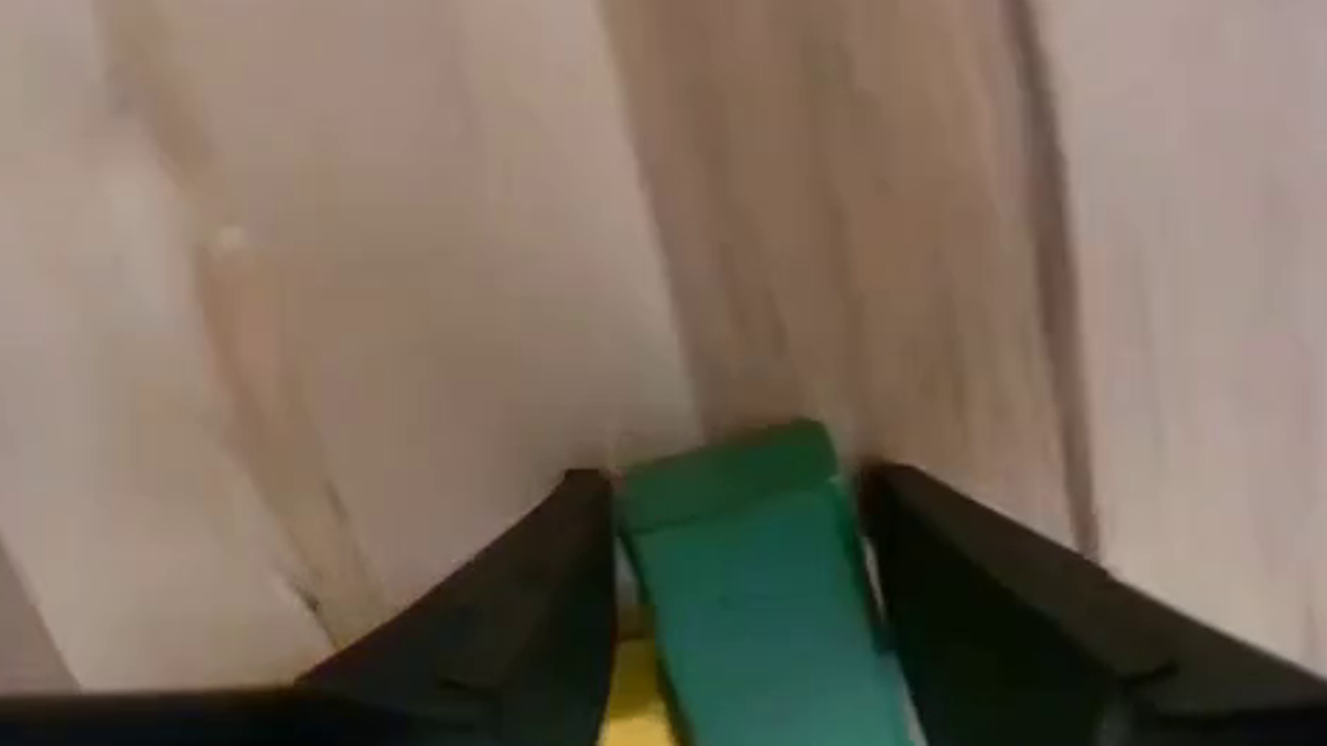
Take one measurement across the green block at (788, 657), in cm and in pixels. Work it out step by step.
Actual span ≈ 2.1 cm
Endpoints: (677, 689), (873, 634)
Span in pixels = sqrt((873 - 677)^2 + (689 - 634)^2) = 204 px
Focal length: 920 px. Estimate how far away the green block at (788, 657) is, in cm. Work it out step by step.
Distance from the camera = focal length * actual span / span in pixels = 920 * 2.1 / 204 = 9.5 cm
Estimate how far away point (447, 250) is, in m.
0.097
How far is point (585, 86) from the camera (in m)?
0.092
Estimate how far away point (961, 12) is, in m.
0.089
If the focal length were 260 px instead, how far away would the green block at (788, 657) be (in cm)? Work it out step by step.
Distance from the camera = focal length * actual span / span in pixels = 260 * 2.1 / 204 = 2.7 cm
